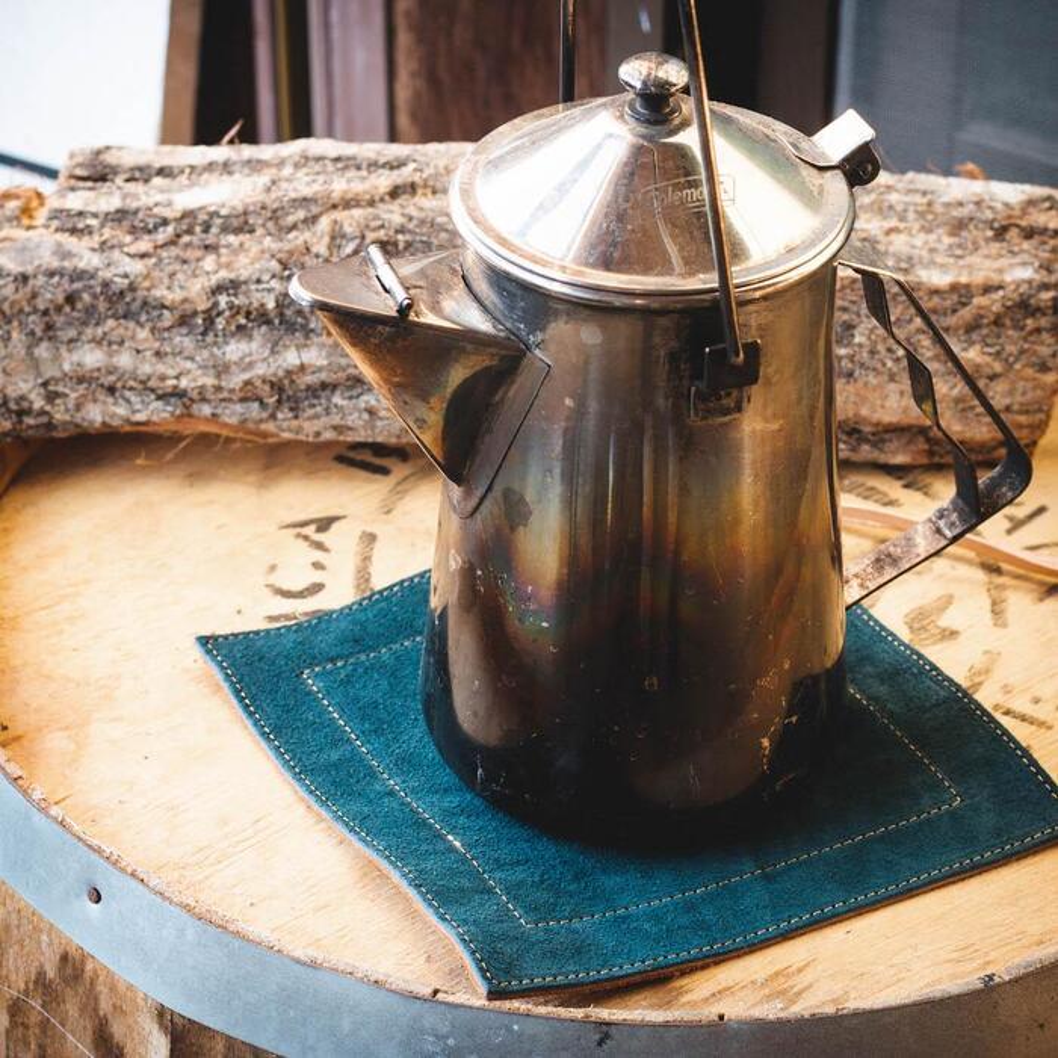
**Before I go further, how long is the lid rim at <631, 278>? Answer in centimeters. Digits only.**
13.4

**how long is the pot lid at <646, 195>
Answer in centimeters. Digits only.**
13.6

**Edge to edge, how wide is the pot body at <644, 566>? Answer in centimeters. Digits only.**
15.0

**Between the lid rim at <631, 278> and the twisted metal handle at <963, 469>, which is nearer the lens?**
lid rim

